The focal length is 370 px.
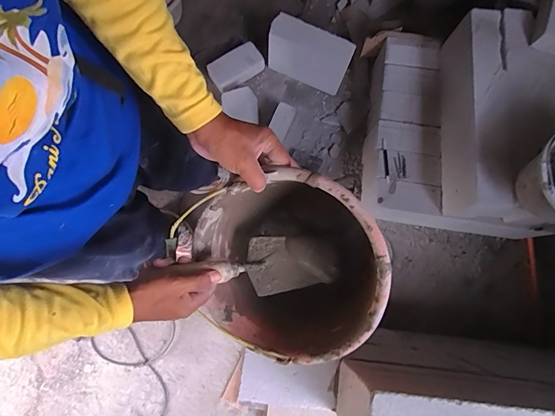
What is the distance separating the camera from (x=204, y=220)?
1.770ft

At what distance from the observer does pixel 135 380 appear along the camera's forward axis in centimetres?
122.2

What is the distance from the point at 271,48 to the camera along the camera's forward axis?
4.410ft

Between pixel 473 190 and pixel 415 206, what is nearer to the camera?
pixel 473 190

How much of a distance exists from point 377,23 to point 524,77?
560 mm

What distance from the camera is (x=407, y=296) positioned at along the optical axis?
1297 mm

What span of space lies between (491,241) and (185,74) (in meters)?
1.323

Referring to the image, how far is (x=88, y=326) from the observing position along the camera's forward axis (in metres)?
0.416

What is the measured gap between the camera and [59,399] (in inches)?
47.95

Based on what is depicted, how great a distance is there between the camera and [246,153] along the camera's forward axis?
452 mm

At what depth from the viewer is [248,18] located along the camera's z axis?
4.691 feet

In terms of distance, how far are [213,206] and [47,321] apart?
238mm

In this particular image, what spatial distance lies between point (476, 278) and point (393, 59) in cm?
83.2

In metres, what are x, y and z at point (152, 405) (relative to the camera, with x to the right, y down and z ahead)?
(-0.412, 0.655, 1.209)

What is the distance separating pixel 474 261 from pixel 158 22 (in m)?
1.332

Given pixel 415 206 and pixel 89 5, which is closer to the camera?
pixel 89 5

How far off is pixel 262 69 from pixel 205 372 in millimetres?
1111

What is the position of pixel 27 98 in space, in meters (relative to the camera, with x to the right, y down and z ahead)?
(-0.185, -0.082, 0.271)

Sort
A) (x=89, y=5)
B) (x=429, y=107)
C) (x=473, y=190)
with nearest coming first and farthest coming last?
(x=89, y=5)
(x=473, y=190)
(x=429, y=107)

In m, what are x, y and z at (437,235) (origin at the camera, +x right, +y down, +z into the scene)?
(0.591, 0.100, 1.347)

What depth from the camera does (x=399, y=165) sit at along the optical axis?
3.888ft

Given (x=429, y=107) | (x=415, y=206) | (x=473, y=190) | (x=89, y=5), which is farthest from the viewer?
(x=429, y=107)

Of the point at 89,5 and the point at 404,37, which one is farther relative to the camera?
the point at 404,37
